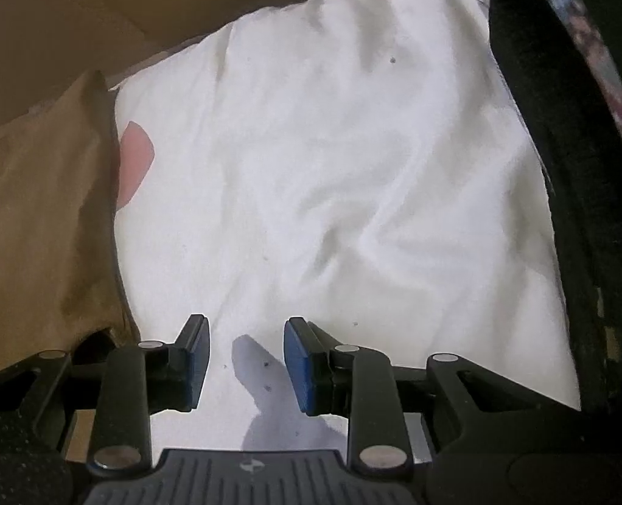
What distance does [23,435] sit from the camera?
0.181ft

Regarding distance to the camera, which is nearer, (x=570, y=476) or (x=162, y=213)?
(x=570, y=476)

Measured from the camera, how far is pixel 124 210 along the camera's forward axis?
0.249 meters

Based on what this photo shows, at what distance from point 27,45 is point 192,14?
183 mm

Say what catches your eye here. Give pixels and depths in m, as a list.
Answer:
- shirt (28, 232): 0.271 m
- white bedding (320, 171): 0.201 m

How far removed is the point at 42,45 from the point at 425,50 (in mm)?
343

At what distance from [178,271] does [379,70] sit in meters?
0.140

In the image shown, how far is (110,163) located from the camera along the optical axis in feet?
0.867

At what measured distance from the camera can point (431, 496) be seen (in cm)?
5.3

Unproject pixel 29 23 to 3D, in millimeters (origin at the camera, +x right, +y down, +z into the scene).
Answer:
(-245, -201, 305)

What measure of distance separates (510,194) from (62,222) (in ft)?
0.830

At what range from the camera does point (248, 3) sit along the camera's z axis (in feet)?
0.933

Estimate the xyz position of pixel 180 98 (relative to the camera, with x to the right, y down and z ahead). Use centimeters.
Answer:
(-8.1, -9.6, 26.3)

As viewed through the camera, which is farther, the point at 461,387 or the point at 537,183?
the point at 537,183

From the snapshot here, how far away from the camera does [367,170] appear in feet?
0.629

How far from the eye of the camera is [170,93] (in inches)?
10.68

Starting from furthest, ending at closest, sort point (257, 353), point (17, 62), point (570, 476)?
point (17, 62)
point (257, 353)
point (570, 476)

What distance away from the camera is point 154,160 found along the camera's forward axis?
254 mm
